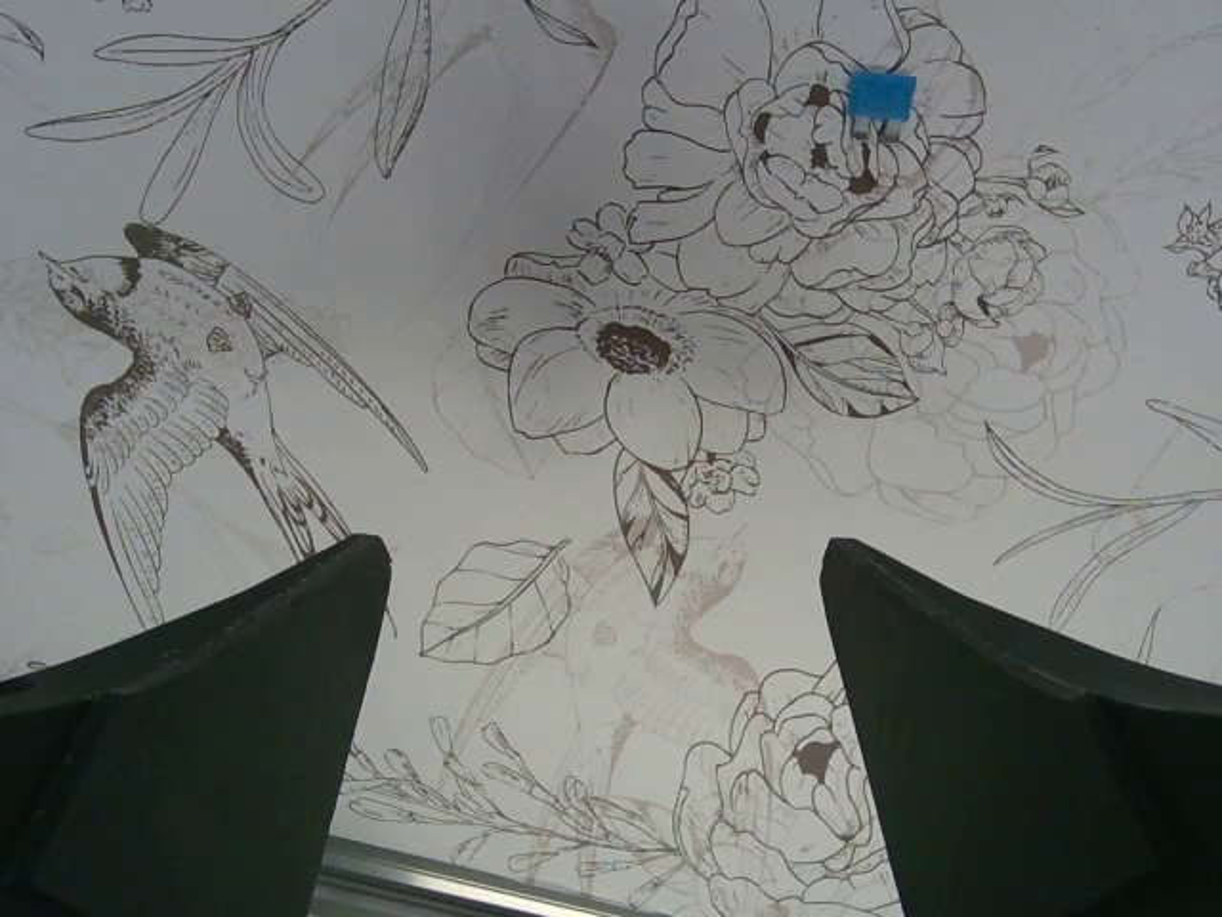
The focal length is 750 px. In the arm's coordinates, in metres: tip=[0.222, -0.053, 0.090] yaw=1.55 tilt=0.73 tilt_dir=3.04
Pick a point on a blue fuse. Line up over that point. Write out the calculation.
Blue fuse: pixel (881, 96)
Going straight down, the gripper lands at: (572, 477)
Offset right in the image: about 0.093 m
Offset up in the image: about 0.115 m
Image right, in the arm's axes = (cos(yaw), sin(yaw)) = (cos(1.55), sin(1.55)) = (0.021, 1.000)
Image up, in the arm's axes = (-sin(yaw), cos(yaw)) = (-1.000, 0.021)
Move = offset right * image right + offset up * image up = 0.093 * (0.021, 1.000) + 0.115 * (-1.000, 0.021) = (-0.113, 0.095) m
Goal = tip + move = (0.222, -0.053) + (-0.113, 0.095) = (0.109, 0.042) m
Distance to move = sqrt((-0.113)^2 + 0.095^2) = 0.148 m
Lined up to begin with (within 0.02 m)? 0.148 >= 0.02, so no
